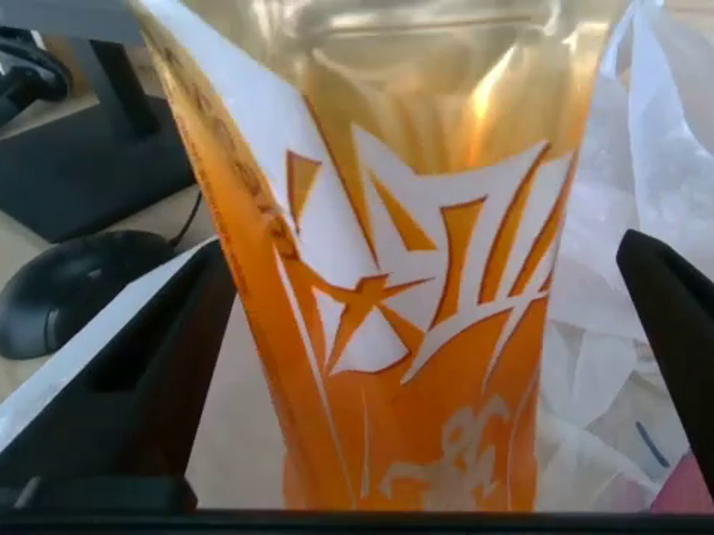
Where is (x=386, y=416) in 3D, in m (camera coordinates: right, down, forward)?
(0.005, 0.023, 0.076)

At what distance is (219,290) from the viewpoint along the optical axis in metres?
0.107

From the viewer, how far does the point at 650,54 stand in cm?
17.6

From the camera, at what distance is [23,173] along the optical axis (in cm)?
37.3

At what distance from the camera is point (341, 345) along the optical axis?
0.069 metres

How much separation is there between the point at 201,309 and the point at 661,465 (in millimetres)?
139

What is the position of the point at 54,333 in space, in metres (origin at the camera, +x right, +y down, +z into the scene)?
(-0.132, 0.029, 0.225)

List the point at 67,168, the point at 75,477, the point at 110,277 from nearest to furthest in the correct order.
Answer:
the point at 75,477 < the point at 110,277 < the point at 67,168

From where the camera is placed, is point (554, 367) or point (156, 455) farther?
point (554, 367)

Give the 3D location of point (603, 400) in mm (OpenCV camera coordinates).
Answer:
(83, 45, 156)

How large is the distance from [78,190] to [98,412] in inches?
12.24

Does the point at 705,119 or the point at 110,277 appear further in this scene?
the point at 110,277

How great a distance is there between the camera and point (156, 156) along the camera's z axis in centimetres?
36.6

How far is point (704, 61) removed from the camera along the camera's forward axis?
6.71 inches

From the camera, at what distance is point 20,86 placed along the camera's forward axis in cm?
51.3

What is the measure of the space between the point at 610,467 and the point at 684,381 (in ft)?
0.221

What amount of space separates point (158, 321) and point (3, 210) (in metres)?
0.310

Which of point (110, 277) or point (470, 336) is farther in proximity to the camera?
point (110, 277)

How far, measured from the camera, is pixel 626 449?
0.473ft

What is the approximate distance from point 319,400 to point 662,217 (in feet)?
0.508

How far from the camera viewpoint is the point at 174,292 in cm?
9.8

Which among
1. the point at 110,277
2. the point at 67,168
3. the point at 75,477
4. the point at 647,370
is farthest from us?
the point at 67,168

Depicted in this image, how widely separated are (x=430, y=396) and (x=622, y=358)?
12.6 centimetres
